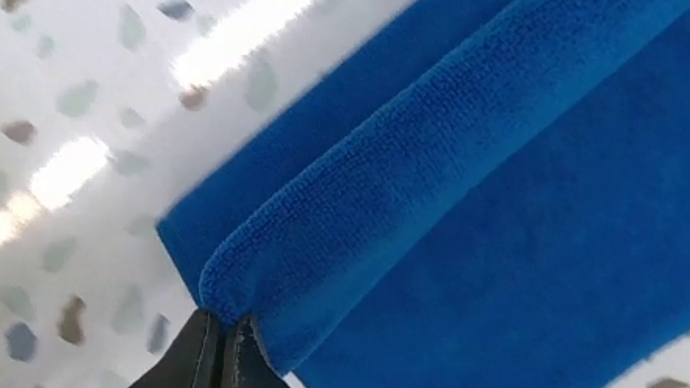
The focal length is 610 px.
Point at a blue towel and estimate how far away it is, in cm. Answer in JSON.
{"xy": [499, 208], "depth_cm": 22.9}
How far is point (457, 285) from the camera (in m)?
0.24
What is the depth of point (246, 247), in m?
0.14
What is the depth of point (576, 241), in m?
0.23
